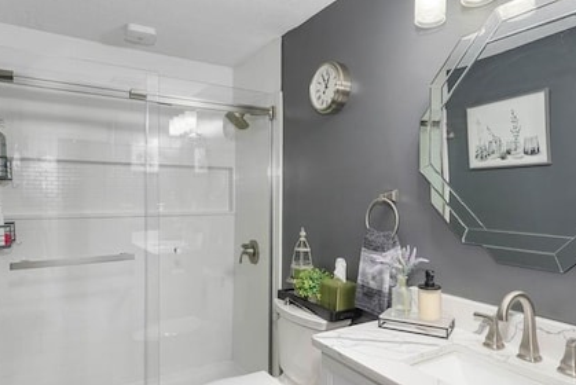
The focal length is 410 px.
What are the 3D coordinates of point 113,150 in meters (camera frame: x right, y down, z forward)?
(-1.10, -0.26, 2.64)

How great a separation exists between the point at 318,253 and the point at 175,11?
1.50m

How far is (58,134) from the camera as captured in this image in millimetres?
2499

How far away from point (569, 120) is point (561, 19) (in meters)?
0.30

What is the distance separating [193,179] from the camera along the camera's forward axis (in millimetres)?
2783

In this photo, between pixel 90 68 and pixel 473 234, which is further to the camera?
pixel 90 68

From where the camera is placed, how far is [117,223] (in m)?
2.64

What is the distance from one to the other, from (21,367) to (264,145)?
6.39ft

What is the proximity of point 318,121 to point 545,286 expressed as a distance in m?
1.36

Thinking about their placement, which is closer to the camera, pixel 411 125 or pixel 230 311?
pixel 411 125

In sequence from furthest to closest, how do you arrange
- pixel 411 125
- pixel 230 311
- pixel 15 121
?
pixel 230 311 → pixel 15 121 → pixel 411 125

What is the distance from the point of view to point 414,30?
5.47ft

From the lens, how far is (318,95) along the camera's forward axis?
2150 mm

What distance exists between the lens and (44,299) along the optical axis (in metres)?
2.44

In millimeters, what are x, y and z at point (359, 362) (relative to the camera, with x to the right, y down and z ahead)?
(205, 484, 1126)

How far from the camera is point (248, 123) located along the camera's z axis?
109 inches

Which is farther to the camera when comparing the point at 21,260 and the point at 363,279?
the point at 21,260

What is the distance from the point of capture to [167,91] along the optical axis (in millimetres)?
2534

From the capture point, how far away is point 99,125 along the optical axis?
2.62 meters

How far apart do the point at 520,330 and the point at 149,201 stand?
216 centimetres

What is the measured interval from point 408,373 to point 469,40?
44.6 inches

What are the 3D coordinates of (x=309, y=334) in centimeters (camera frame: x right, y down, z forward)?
(10, 63, 176)

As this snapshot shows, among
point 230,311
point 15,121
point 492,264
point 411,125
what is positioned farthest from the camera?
point 230,311
